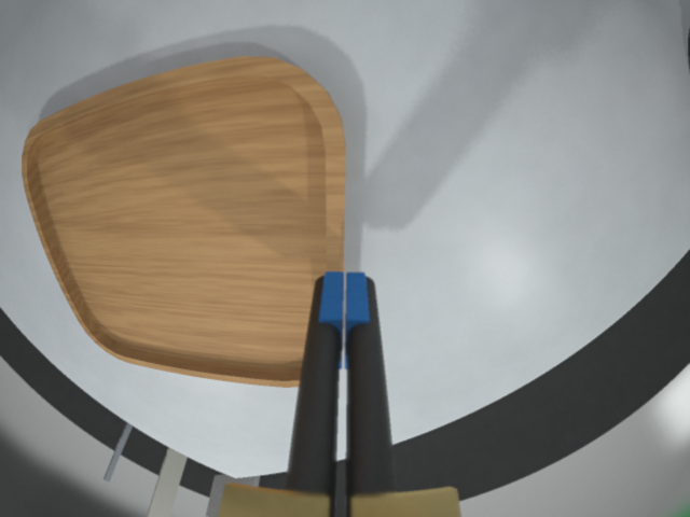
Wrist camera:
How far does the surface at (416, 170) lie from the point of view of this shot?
approx. 0.118 m
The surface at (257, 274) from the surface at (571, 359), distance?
approx. 1.750 m
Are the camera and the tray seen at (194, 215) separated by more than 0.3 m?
nope
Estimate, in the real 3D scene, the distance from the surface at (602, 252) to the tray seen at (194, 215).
approx. 0.238 m
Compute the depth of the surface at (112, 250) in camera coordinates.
approx. 0.135 m
